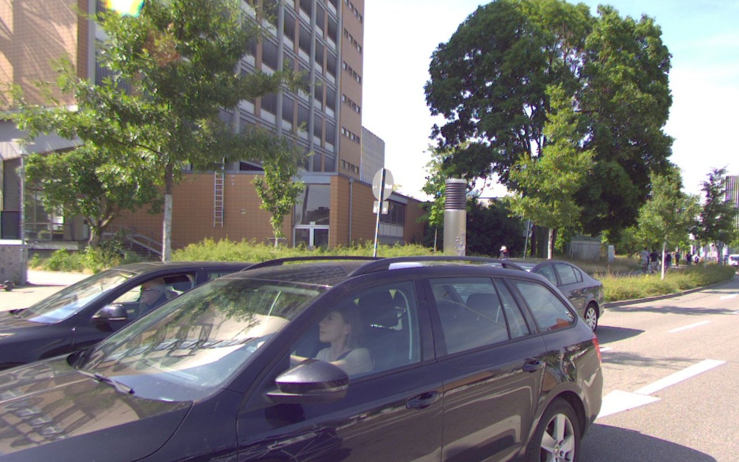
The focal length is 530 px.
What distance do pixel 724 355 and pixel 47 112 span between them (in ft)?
34.1

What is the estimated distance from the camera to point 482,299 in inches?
138

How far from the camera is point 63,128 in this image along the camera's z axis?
7627mm

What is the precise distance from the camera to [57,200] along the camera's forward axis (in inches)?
955

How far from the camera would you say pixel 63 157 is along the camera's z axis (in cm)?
2433

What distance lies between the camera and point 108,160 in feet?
25.8

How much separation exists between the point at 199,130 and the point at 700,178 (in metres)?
34.4

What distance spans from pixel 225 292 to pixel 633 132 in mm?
34566

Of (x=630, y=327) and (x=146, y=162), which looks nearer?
(x=146, y=162)

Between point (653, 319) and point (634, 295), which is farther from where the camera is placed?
point (634, 295)

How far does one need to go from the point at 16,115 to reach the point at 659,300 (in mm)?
18902

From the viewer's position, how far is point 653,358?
7.84m

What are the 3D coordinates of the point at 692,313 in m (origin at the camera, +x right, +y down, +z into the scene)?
(8.64, 2.13, 14.27)

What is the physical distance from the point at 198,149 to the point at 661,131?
1295 inches

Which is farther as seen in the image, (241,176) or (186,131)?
(241,176)

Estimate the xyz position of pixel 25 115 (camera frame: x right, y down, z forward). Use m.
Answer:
(-4.71, -1.52, 7.23)

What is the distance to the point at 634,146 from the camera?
32.4m

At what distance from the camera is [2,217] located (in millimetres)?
24019

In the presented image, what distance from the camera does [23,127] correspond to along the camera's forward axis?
7.28 meters

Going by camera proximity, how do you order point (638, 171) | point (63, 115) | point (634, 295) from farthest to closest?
point (638, 171)
point (634, 295)
point (63, 115)

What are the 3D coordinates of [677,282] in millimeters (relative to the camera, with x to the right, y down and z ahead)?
(12883, 2088, 22408)

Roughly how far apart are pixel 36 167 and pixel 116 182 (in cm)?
1857

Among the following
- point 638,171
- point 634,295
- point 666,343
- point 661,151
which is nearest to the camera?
point 666,343
